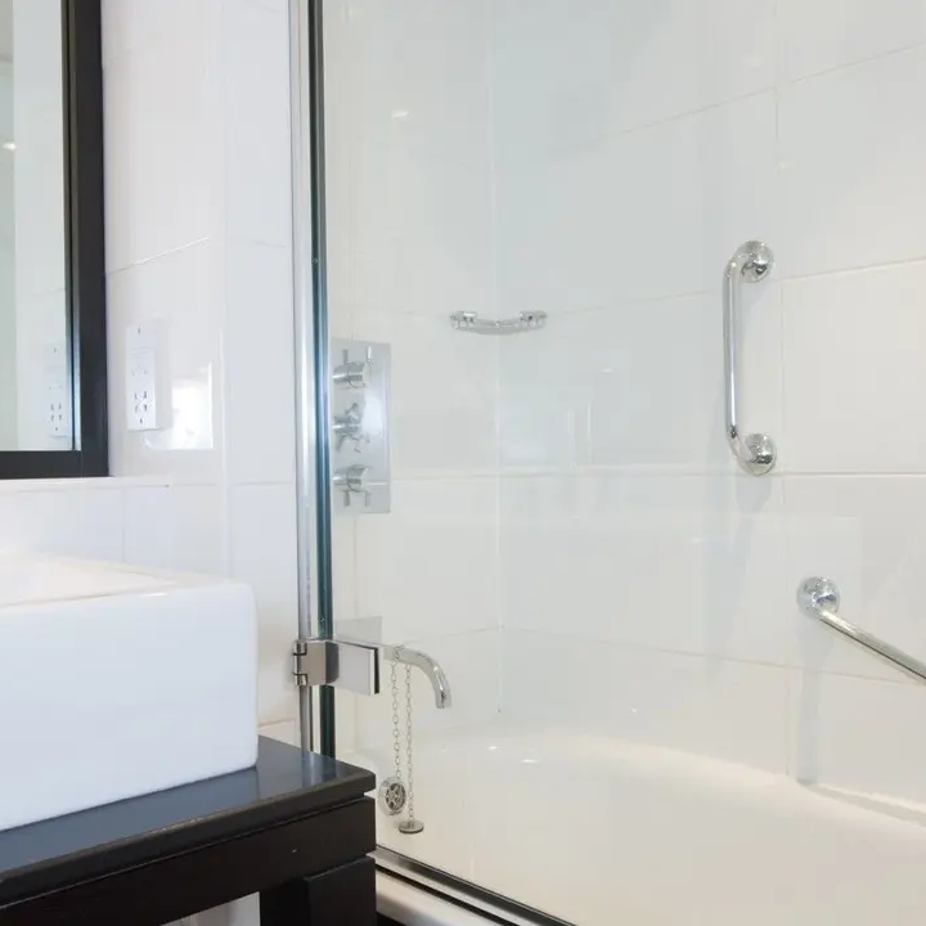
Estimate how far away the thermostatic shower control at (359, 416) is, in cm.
149.4
